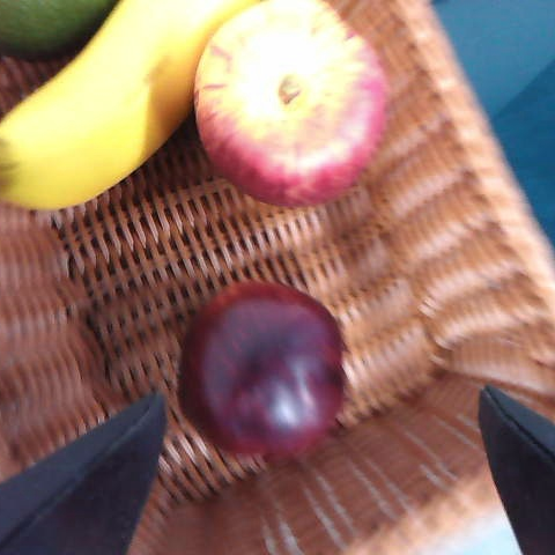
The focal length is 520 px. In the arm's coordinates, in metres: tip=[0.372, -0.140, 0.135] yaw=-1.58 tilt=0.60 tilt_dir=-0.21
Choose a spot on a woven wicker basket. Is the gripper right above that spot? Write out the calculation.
Woven wicker basket: at (73, 303)
Where the gripper would land: (310, 403)
Error right in the image ≈ -0.088 m
Error up in the image ≈ 0.038 m
Image right, in the arm's axes = (cos(yaw), sin(yaw)) = (cos(-1.58), sin(-1.58)) = (-0.009, -1.000)
Image up, in the arm's axes = (-sin(yaw), cos(yaw)) = (1.000, -0.009)
Move = error right × image right + error up × image up = -0.088 × (-0.009, -1.000) + 0.038 × (1.000, -0.009) = (0.039, 0.088) m
Goal = tip + move = (0.372, -0.140) + (0.039, 0.088) = (0.411, -0.052) m
Length of the move = √(0.039² + 0.088²) = 0.096 m
Lined up (within 0.02 m)? 0.096 ≥ 0.02, so no
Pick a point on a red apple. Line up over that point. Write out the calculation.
Red apple: at (290, 86)
Where the gripper would land: (310, 403)
Error right in the image ≈ -0.008 m
Error up in the image ≈ 0.101 m
Image right, in the arm's axes = (cos(yaw), sin(yaw)) = (cos(-1.58), sin(-1.58)) = (-0.009, -1.000)
Image up, in the arm's axes = (-sin(yaw), cos(yaw)) = (1.000, -0.009)
Move = error right × image right + error up × image up = -0.008 × (-0.009, -1.000) + 0.101 × (1.000, -0.009) = (0.101, 0.007) m
Goal = tip + move = (0.372, -0.140) + (0.101, 0.007) = (0.473, -0.133) m
Length of the move = √(0.101² + 0.007²) = 0.101 m
Already lined up (within 0.02 m)? 0.101 ≥ 0.02, so no
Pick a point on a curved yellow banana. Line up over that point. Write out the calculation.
Curved yellow banana: at (90, 126)
Where the gripper would land: (310, 403)
Error right in the image ≈ -0.073 m
Error up in the image ≈ 0.089 m
Image right, in the arm's axes = (cos(yaw), sin(yaw)) = (cos(-1.58), sin(-1.58)) = (-0.009, -1.000)
Image up, in the arm's axes = (-sin(yaw), cos(yaw)) = (1.000, -0.009)
Move = error right × image right + error up × image up = -0.073 × (-0.009, -1.000) + 0.089 × (1.000, -0.009) = (0.090, 0.072) m
Goal = tip + move = (0.372, -0.140) + (0.090, 0.072) = (0.462, -0.068) m
Length of the move = √(0.090² + 0.072²) = 0.115 m
Already lined up (within 0.02 m)? 0.115 ≥ 0.02, so no
